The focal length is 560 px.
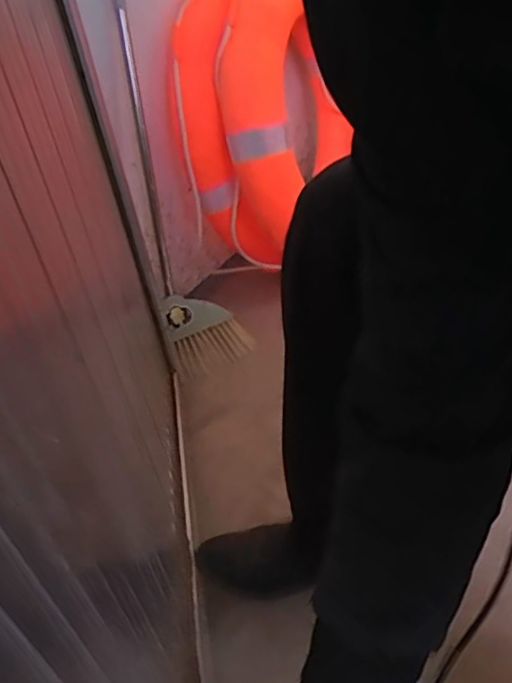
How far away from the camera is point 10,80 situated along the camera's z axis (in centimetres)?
41.4

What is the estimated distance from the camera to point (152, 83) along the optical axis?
1032mm

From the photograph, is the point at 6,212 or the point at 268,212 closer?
the point at 6,212

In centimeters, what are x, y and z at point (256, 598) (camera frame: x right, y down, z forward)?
(0.0, 32.1, 69.6)

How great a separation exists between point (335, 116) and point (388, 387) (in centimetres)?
129.7

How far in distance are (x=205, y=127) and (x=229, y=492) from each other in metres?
0.66

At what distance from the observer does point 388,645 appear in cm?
38.5

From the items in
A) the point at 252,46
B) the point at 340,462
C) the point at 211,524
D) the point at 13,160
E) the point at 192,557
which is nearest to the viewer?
the point at 13,160

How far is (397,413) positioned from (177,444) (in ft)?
1.79

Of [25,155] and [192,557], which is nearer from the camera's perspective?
[25,155]

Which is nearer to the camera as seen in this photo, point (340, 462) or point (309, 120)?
point (340, 462)

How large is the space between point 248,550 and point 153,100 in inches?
31.65

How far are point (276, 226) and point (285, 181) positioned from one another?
0.09 metres

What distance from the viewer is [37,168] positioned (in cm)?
43.4

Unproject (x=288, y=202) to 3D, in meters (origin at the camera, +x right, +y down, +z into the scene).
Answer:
(0.064, -0.274, 1.099)

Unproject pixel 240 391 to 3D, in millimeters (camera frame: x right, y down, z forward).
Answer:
(-29, 95, 1065)

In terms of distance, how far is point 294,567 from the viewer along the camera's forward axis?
72.2 cm

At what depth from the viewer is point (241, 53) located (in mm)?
1010

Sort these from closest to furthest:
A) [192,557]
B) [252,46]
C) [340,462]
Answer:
[340,462] → [192,557] → [252,46]

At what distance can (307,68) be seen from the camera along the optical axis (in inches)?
57.52

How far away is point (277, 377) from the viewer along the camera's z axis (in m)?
1.09

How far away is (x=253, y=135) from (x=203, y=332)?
1.249 feet

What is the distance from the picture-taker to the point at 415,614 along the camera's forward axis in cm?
39.0
